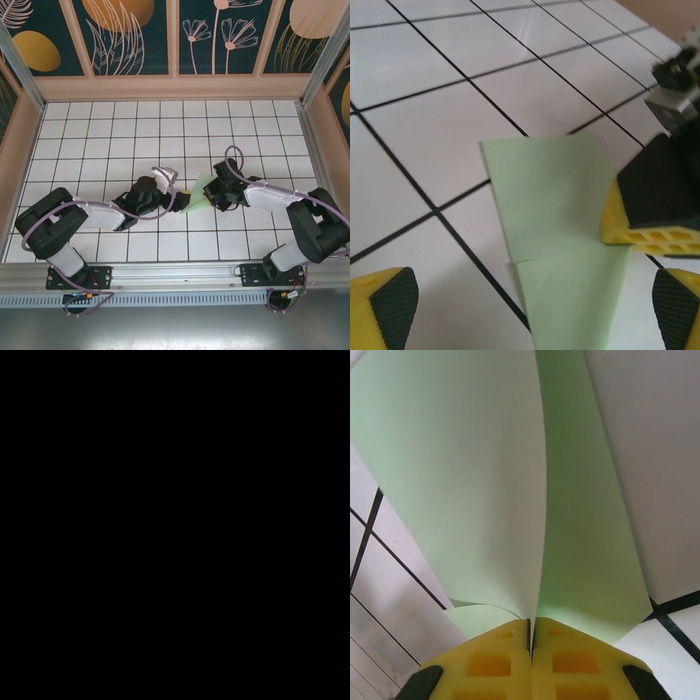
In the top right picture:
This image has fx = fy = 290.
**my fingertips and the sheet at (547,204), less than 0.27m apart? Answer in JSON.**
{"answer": true}

